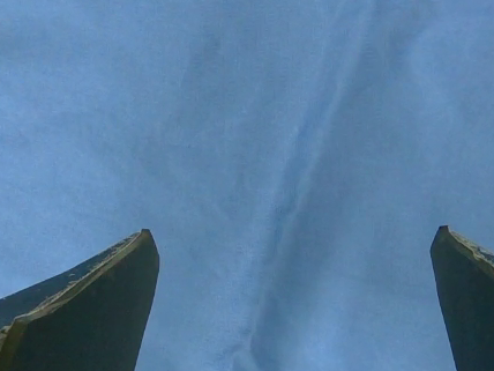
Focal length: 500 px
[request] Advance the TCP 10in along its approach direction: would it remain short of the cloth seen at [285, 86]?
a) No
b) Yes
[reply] a
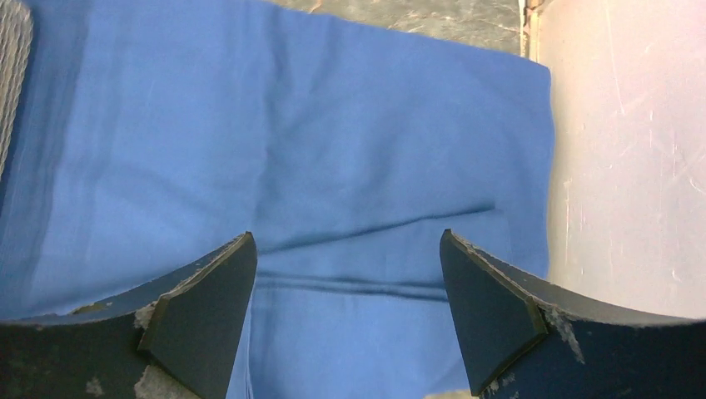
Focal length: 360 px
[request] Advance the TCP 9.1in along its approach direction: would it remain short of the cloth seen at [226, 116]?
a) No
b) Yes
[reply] a
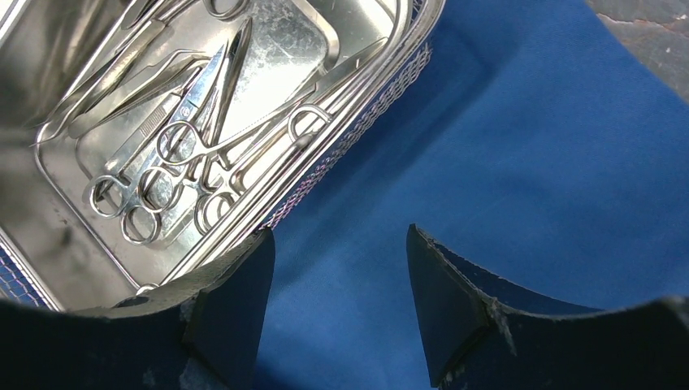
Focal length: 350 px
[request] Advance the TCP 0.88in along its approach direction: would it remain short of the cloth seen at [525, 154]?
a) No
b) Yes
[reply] b
